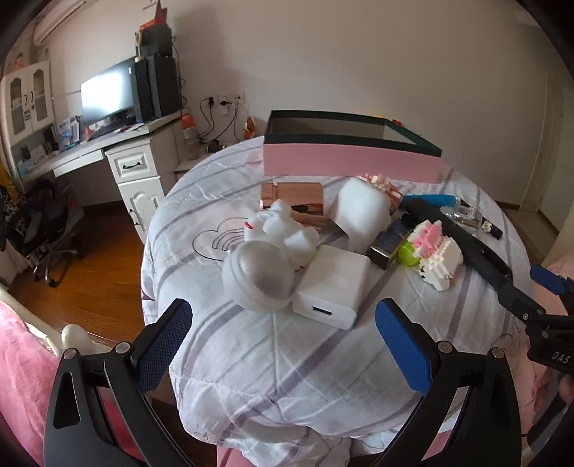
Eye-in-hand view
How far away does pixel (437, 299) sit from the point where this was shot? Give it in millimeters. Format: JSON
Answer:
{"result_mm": 132}
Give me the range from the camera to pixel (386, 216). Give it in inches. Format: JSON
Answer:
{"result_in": 6.8}
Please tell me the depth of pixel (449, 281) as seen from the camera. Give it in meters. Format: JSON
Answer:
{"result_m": 0.140}
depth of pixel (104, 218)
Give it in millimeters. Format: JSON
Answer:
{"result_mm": 1501}
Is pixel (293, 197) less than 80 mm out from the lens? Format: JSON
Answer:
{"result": false}
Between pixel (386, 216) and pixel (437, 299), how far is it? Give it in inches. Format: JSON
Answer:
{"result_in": 3.2}
